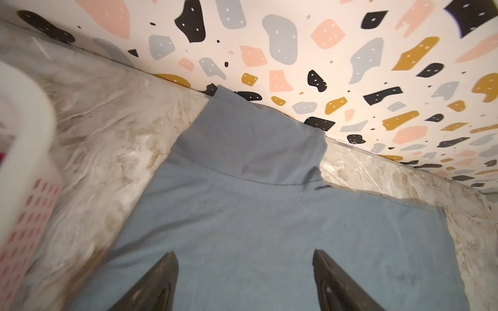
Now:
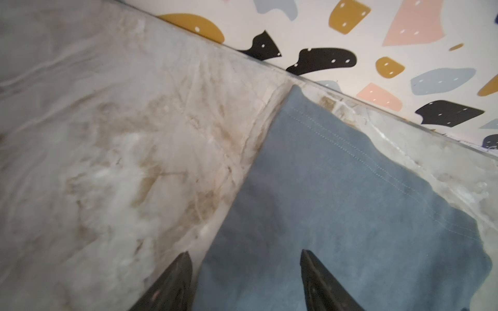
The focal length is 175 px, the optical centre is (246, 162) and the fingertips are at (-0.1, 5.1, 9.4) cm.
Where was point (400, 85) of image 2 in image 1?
[288, 108]
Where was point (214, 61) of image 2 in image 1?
[185, 99]
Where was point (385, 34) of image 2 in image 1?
[269, 87]
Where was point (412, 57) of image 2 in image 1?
[285, 96]
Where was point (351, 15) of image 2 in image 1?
[250, 79]
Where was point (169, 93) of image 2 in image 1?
[163, 115]
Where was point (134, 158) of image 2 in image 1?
[147, 146]
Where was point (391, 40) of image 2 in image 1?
[272, 89]
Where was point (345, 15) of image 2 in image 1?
[248, 79]
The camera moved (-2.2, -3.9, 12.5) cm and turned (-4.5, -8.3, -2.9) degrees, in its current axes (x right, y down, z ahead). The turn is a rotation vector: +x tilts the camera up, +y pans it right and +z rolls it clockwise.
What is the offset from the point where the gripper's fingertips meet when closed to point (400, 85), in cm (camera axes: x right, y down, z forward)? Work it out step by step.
In image 1: (288, 108)
Lens distortion: small
Corrected for the turn = (288, 108) rotated by (4.5, 8.3, 2.9) degrees = (321, 92)
Shift in x = 321 - 400 = -79 px
Pixels from centre = 321 - 246 = 75 px
Depth = (focal length * move right - pixels from centre * move ahead) / shift = (175 * (-2.2) - 75 * 12.5) / (-79) = (-385 - 937.5) / (-79) = -1322.5 / (-79) = 16.7 cm
Right of the camera ~ 14.8 cm
Down from the camera ~ -6.9 cm
From the fingertips = (right, down, depth) - fingertips = (14.8, -6.9, 16.7) - (-0.1, 5.1, 9.4) = (14.9, -12.0, 7.3) cm
Would closing now pinch that exact spot? no
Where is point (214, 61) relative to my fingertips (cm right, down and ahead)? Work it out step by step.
In image 1: (185, 99)
Lens distortion: small
Corrected for the turn = (185, 99) rotated by (4.5, 8.3, 2.9) degrees = (214, 83)
Shift in y = 83 - 61 = 22 px
Pixels from centre = 83 - 162 = -79 px
Depth = (focal length * move down - pixels from centre * move ahead) / shift = (175 * (-3.9) - (-79) * 12.5) / 22 = (-682.5 - (-987.5)) / 22 = 305 / 22 = 13.9 cm
Right of the camera ~ -2.5 cm
Down from the camera ~ -7.5 cm
From the fingertips = (right, down, depth) - fingertips = (-2.5, -7.5, 13.9) - (-0.1, 5.1, 9.4) = (-2.4, -12.6, 4.5) cm
Would closing now pinch that exact spot? no
